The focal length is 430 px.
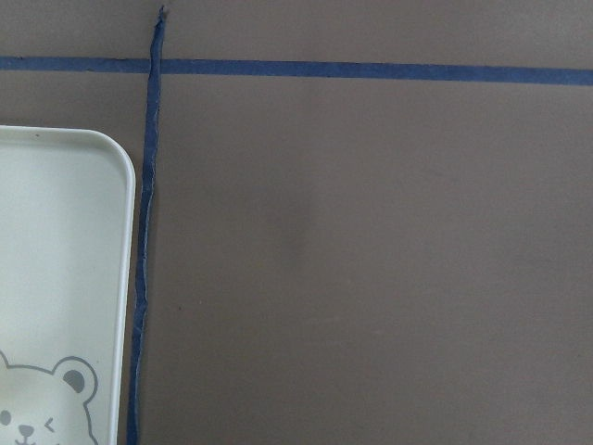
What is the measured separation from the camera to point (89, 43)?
0.299 m

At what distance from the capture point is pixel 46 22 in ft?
0.992

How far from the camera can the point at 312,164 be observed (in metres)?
0.282

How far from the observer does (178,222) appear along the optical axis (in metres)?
0.293

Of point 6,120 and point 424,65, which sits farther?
point 6,120

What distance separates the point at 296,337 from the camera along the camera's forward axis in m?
0.285

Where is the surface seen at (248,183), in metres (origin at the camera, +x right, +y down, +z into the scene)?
(-0.032, -0.028, 0.287)

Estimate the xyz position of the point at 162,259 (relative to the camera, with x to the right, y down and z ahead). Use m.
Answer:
(-0.092, 0.023, 0.294)

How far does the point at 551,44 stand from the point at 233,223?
230 millimetres

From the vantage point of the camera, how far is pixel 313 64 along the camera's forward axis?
11.08 inches

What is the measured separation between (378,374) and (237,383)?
9.4 cm

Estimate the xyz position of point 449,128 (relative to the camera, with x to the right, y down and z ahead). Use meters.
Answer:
(0.097, -0.061, 0.272)

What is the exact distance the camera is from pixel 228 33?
0.288 meters

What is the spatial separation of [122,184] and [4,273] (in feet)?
0.359

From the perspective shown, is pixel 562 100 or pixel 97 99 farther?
pixel 97 99

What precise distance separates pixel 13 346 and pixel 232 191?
19.2cm

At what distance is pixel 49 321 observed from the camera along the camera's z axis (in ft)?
0.989

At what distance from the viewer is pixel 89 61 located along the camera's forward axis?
0.299 m

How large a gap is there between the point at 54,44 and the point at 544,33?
32.6 cm

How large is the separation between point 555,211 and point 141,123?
0.275 m

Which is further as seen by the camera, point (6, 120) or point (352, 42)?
point (6, 120)
